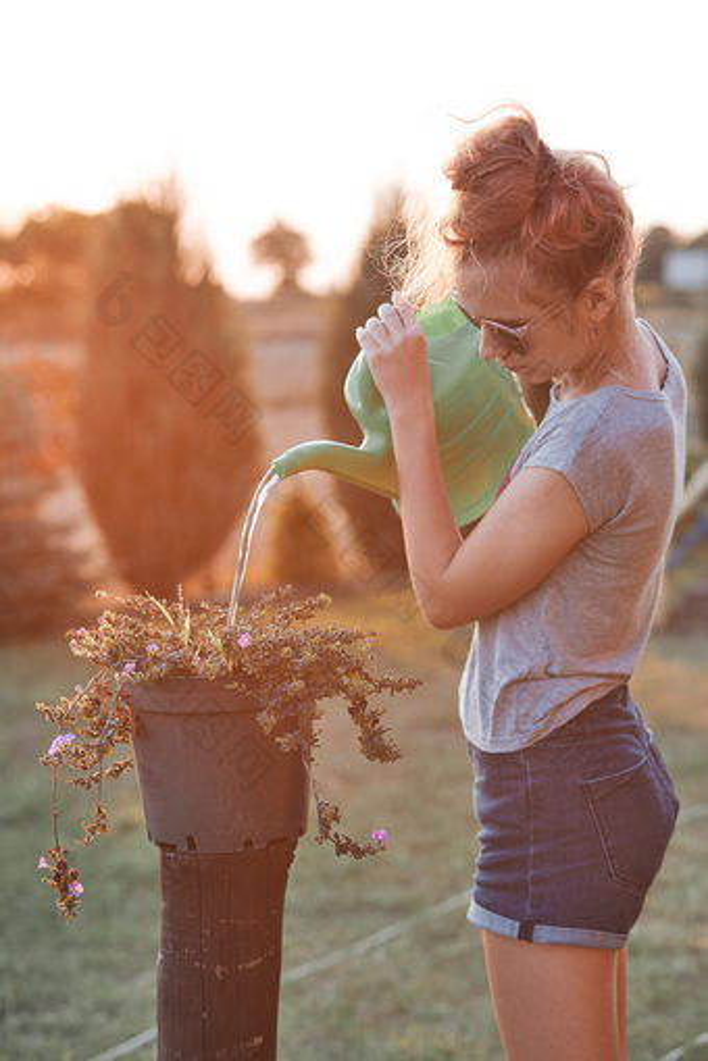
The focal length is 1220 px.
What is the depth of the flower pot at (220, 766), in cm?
153.4
